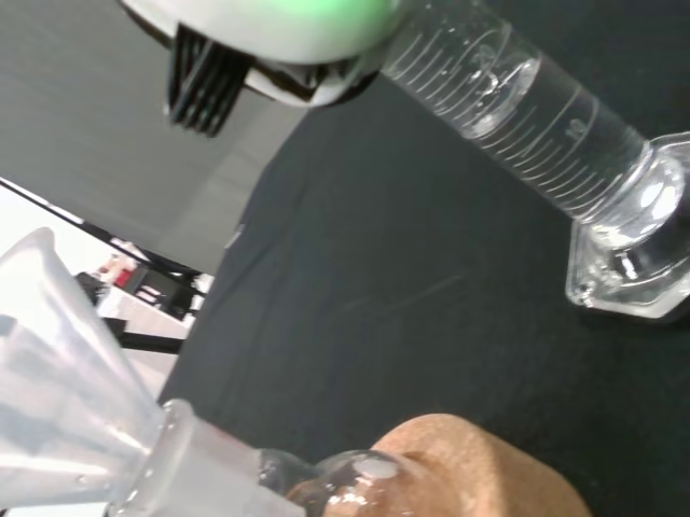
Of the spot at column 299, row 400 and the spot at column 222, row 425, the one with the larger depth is the spot at column 222, row 425.
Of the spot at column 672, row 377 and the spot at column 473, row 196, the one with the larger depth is the spot at column 473, row 196.
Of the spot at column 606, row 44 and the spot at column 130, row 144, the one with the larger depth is the spot at column 130, row 144.
